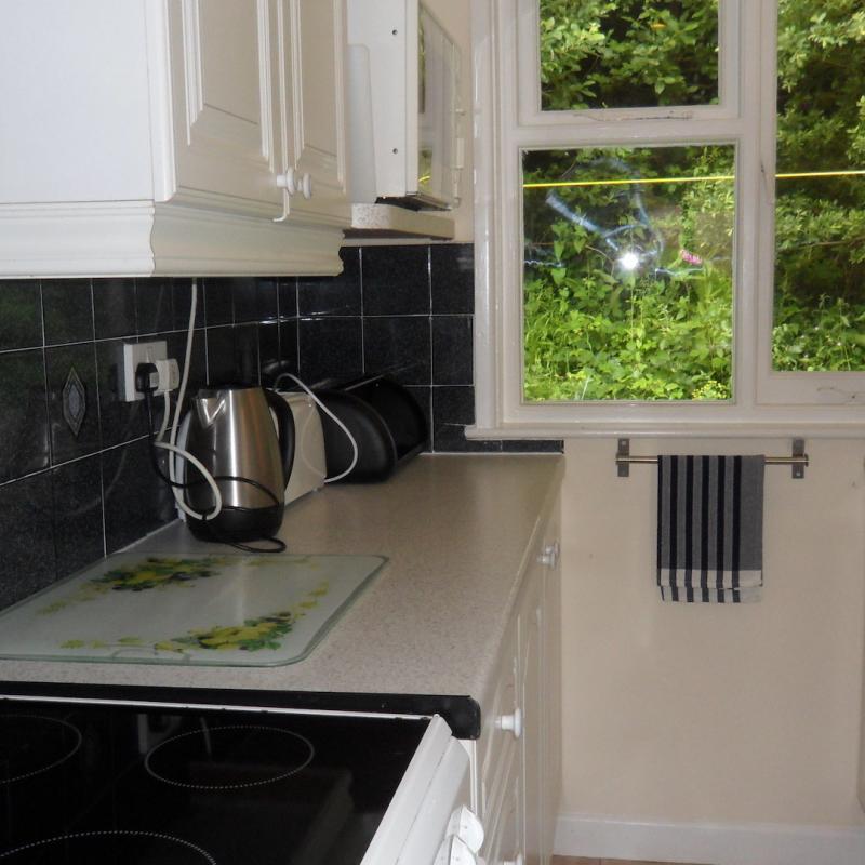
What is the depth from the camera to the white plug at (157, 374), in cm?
192.2
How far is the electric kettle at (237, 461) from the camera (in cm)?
182.9
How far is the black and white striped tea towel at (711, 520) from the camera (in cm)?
265.2
